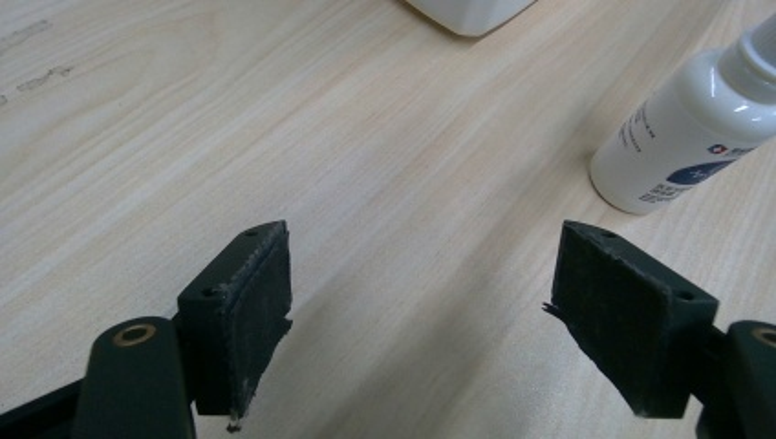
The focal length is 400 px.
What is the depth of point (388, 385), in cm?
11.2
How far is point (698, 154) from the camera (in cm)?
11.1
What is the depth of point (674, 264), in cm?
13.9
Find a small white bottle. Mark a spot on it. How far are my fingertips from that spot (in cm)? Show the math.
Where the fingertips would meet: at (423, 242), depth ≈ 11.2 cm
Small white bottle: at (683, 134), depth ≈ 11.1 cm
Forward = object depth - fingertip depth = 11.1 - 11.2 = -0.1 cm
Right of the fingertips ≈ 7.3 cm
Down from the fingertips ≈ -3.0 cm
Total distance = √(forward² + right² + down²) = √((-0.1)² + 7.3² + (-3.0)²) = 7.9 cm
